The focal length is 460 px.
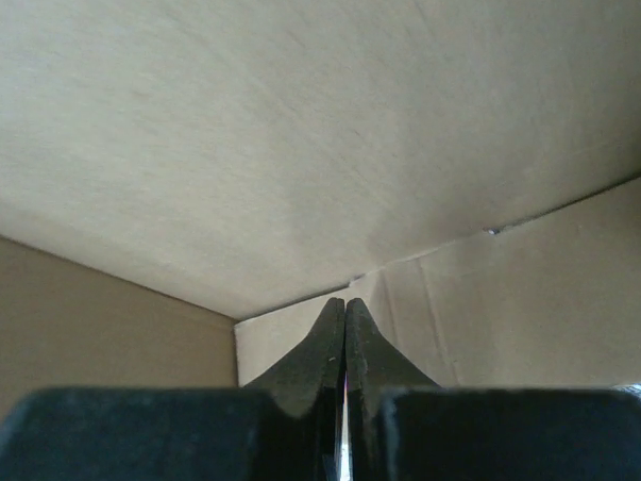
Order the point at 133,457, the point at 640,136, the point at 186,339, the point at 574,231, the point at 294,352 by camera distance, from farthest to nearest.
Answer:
1. the point at 186,339
2. the point at 574,231
3. the point at 640,136
4. the point at 294,352
5. the point at 133,457

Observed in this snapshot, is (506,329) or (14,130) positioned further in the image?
(506,329)

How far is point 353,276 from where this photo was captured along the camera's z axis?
17.9 centimetres

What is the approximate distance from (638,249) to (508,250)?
3.9 cm

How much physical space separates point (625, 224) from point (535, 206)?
0.027m

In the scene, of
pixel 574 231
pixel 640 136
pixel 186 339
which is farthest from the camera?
pixel 186 339

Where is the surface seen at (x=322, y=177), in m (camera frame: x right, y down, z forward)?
(0.001, -0.017, 0.127)

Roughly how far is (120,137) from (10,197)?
37mm

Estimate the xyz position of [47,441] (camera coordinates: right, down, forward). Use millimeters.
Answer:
(-19, 14, 33)

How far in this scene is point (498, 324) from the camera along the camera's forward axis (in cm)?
15.0

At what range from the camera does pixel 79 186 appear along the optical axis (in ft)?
0.389

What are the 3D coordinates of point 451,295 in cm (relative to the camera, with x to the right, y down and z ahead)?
(4.7, 2.0, 16.1)

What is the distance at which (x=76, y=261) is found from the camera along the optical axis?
0.483 feet

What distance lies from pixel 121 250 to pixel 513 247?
128mm

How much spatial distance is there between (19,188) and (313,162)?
72 mm

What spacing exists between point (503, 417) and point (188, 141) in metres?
0.097

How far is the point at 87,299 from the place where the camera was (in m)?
0.150

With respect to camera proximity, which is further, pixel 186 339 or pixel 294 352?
pixel 186 339

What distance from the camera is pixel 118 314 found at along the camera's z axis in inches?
6.25

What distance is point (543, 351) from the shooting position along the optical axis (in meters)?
0.141

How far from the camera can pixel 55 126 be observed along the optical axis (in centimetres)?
10.3

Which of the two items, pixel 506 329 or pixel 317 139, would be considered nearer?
pixel 317 139

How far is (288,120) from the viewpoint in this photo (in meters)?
0.110
